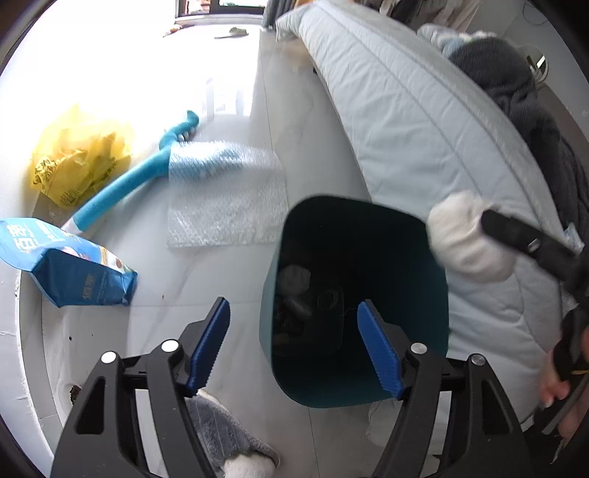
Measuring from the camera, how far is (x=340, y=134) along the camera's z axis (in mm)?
712

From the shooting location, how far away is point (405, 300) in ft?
1.025

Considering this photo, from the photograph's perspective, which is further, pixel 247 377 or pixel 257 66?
pixel 257 66

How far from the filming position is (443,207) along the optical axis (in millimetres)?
122

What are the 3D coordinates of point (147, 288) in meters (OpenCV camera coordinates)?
(-0.314, 0.097, 0.407)

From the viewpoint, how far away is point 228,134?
605 mm

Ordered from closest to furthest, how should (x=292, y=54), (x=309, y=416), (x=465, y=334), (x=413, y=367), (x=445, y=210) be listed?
1. (x=413, y=367)
2. (x=445, y=210)
3. (x=465, y=334)
4. (x=309, y=416)
5. (x=292, y=54)

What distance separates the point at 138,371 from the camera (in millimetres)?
58

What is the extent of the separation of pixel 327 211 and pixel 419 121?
0.679 ft

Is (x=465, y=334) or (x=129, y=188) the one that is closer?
(x=465, y=334)

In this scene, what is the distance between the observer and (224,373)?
0.390 meters

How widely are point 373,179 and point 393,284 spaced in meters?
0.188

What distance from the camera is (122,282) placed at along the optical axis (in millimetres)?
361

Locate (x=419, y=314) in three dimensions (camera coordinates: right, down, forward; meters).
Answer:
(0.181, 0.102, 0.279)

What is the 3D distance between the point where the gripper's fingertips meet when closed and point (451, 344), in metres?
0.229

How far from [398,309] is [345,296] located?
0.516ft

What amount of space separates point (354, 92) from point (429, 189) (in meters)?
0.287

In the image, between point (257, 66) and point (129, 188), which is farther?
point (257, 66)

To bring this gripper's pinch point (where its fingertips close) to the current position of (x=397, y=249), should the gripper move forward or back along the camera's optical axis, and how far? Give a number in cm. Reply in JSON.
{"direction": "forward", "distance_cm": 18.1}

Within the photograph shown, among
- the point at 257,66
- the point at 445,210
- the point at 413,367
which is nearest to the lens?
the point at 413,367

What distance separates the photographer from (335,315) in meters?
0.460

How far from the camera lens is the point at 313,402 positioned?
16.7 cm

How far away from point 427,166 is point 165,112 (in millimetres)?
782

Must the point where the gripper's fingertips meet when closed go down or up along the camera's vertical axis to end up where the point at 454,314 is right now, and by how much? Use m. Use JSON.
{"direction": "down", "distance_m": 0.053}

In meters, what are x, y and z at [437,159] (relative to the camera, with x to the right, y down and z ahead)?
(0.193, -0.113, 0.243)

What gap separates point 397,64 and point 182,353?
0.487m

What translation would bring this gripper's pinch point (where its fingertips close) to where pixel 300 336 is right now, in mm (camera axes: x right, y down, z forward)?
(15, 152, 299)
